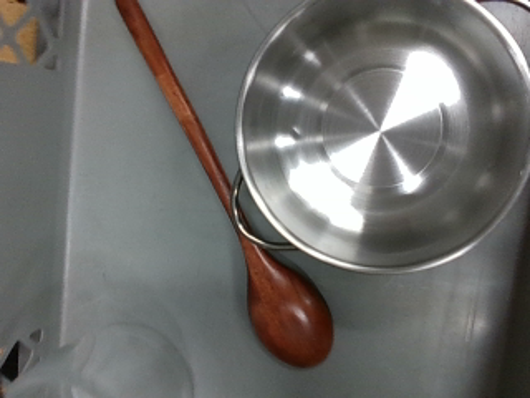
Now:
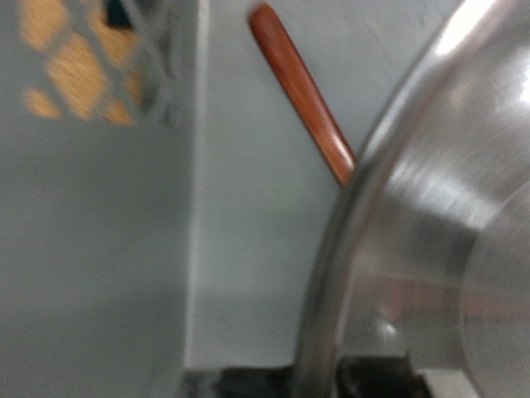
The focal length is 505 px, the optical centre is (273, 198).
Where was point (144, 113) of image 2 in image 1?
[32, 59]
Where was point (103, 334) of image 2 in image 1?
out of view
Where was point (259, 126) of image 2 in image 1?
[124, 75]
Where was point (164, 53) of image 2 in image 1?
[50, 18]
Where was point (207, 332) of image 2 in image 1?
[89, 231]
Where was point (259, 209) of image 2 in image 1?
[125, 137]
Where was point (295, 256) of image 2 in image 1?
[150, 171]
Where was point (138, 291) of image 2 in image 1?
[27, 186]
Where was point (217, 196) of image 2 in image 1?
[95, 127]
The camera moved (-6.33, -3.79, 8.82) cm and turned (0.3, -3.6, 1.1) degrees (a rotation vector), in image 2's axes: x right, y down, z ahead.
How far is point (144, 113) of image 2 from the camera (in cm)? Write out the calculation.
In image 1: (32, 59)
Lens distortion: small
Without the rotation = (32, 59) rotated by (-0.3, 3.6, -1.1) degrees = (68, 70)
Parallax in x = 68 − 144 = -76 px
Pixels from centre = 68 − 273 = -205 px
Depth = (focal length × move right − pixels from centre × move ahead) / parallax = (505 × (-6.33) − (-205) × 8.82) / (-76) = (-3196.65 − (-1808.1)) / (-76) = -1388.55 / (-76) = 18.3 cm
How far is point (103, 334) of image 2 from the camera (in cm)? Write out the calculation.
In image 1: out of view, so can't triangulate
Estimated depth ≈ 17.7 cm
